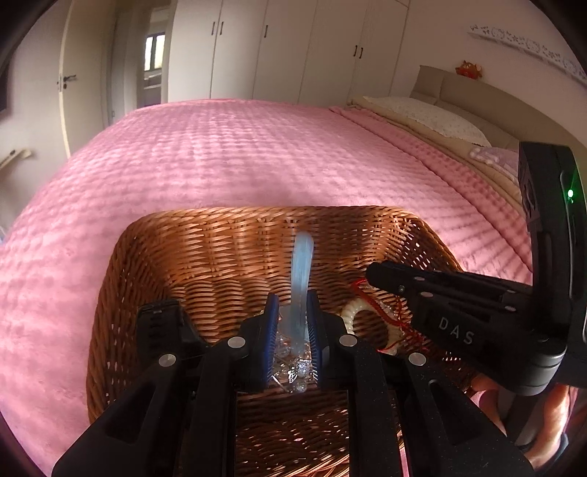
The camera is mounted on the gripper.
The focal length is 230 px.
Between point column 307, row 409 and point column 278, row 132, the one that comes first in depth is point column 307, row 409.
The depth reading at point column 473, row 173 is 61.0 cm.
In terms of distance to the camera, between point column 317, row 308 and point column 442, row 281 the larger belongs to point column 442, row 281.
